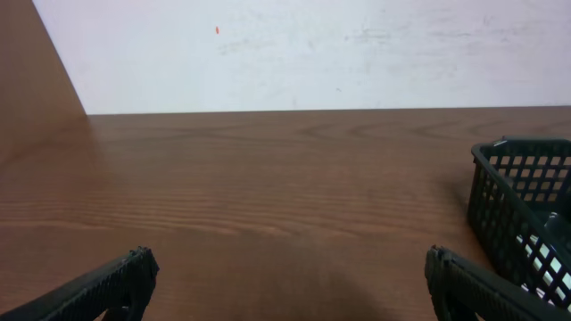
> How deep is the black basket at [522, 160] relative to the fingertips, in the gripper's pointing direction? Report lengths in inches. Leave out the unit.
8.0
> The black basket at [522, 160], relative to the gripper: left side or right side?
right
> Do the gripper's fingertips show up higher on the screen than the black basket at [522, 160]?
no
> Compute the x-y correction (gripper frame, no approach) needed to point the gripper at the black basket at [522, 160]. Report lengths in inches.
9.8 to the right, then 2.4 down
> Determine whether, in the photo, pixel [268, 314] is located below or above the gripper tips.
below
